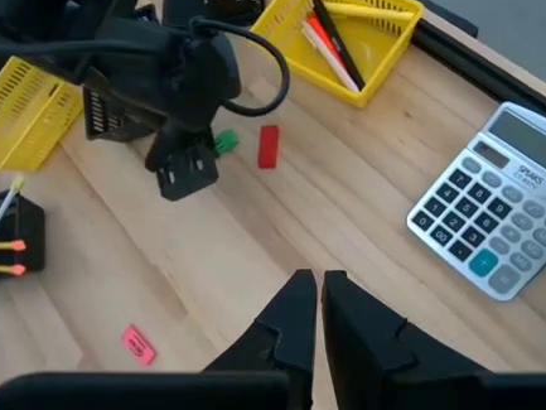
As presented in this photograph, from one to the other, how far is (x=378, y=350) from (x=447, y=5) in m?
1.502

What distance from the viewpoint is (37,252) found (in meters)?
0.532

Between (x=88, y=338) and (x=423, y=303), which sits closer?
(x=423, y=303)

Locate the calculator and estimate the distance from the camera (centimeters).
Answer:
(516, 196), 35.7 centimeters

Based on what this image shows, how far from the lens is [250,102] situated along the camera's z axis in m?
0.500

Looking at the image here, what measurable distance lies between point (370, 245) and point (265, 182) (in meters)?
0.138

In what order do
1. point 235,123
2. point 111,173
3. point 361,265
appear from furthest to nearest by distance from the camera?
point 111,173 > point 235,123 > point 361,265

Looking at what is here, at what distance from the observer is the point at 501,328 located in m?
0.358

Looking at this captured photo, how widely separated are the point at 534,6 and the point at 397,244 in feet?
3.995

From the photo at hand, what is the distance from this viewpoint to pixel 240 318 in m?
0.439

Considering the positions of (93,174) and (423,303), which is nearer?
(423,303)

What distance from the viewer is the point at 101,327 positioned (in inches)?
19.40

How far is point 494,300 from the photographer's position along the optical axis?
0.364m

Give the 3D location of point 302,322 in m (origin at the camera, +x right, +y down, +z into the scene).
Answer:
(0.005, 0.021, 0.074)

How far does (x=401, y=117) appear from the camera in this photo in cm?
43.4

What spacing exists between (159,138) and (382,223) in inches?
9.19

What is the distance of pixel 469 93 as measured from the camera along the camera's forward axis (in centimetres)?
41.6

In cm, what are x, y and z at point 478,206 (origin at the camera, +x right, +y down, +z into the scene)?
(18.9, 0.1, 36.9)
